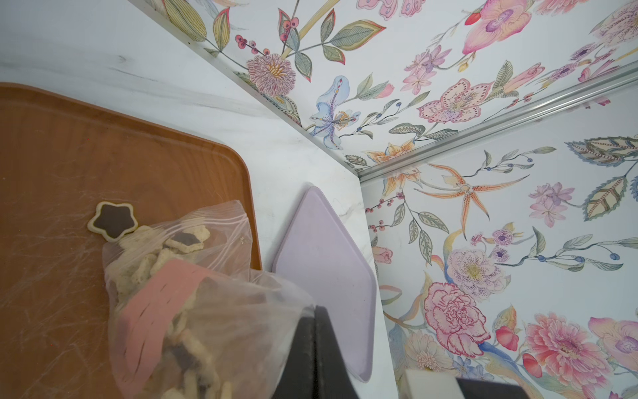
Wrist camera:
The point at <63, 73> has a depth from the camera of 18.2 cm.
From where the picture was taken, the point at <545, 161> is about 53.5 cm away.
Seen from the camera, the point at <79, 362> lies at a depth of 14.6 cm.
Going straight from the point at <396, 198> to the point at <63, 73> covers 71.7 cm.
